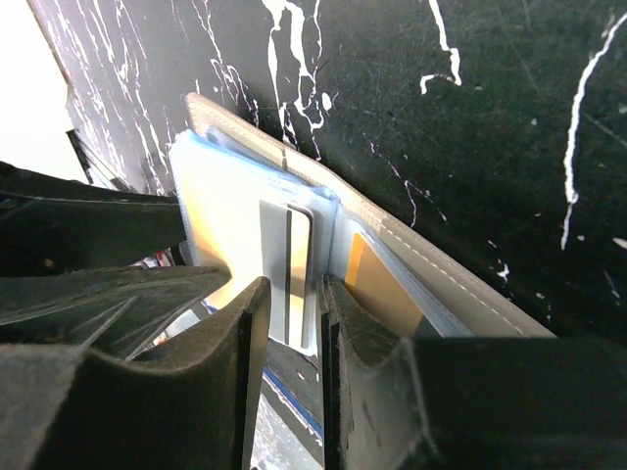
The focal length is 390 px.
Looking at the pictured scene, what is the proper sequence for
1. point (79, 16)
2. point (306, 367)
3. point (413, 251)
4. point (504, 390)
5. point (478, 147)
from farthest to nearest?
1. point (79, 16)
2. point (306, 367)
3. point (413, 251)
4. point (478, 147)
5. point (504, 390)

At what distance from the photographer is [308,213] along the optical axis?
12.7cm

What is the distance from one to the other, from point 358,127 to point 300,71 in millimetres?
27

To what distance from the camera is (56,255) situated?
0.566 feet

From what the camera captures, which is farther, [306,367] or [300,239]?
[306,367]

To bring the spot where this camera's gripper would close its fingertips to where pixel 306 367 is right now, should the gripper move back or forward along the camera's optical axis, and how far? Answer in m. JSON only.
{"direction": "forward", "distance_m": 0.082}

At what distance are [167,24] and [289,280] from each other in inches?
5.08

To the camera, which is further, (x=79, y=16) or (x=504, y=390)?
(x=79, y=16)

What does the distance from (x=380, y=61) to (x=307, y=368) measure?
0.607 ft

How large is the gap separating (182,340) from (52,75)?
22.02 inches

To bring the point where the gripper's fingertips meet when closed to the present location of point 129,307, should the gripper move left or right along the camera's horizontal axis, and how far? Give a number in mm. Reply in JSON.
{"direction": "left", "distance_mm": 65}

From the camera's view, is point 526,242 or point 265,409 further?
point 265,409

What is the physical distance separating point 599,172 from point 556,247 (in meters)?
0.017

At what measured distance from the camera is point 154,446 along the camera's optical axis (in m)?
0.047

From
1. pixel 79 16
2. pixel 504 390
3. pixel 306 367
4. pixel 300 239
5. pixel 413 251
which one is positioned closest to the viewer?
pixel 504 390

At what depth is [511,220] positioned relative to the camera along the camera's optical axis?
82 mm

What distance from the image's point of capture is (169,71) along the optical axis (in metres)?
0.194

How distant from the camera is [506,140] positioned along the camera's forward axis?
0.075 m

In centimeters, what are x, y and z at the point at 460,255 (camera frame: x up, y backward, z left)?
(-0.4, -9.7, -3.7)

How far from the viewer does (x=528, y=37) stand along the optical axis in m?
0.065

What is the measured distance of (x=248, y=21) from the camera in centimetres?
12.4

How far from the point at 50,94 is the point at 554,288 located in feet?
2.186

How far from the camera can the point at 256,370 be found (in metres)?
0.109

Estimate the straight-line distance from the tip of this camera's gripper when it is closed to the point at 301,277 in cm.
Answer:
0.5

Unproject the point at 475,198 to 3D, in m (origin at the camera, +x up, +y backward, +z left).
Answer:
(0.009, -0.086, -0.036)

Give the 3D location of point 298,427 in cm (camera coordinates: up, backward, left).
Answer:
(-14.3, -29.0, 1.2)

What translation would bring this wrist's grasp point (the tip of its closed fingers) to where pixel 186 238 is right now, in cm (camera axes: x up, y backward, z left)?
(1.7, -4.0, 5.5)
